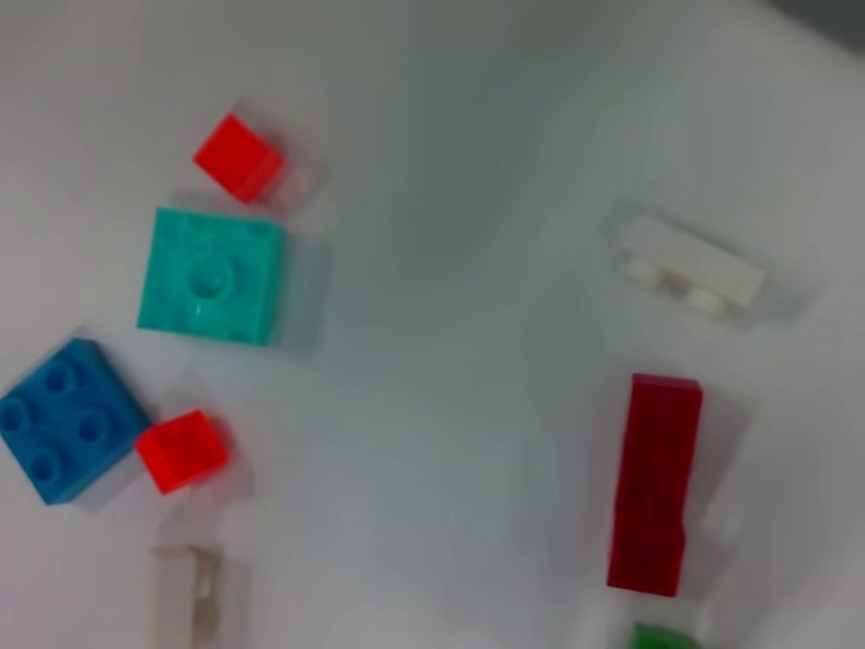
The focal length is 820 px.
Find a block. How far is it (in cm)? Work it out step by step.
Pixel: (70, 419)
Edges: (30, 374), (107, 468)
Apparent size = √((107 − 30)² + (468 − 374)²) = 122 px
Physical size ≈ 3.2 cm
Distance from the camera = focal length × physical size ÷ apparent size = 820 × 3.2 ÷ 122 = 21.5 cm
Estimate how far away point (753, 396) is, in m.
0.195
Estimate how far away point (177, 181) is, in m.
0.221
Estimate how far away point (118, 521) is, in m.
0.215
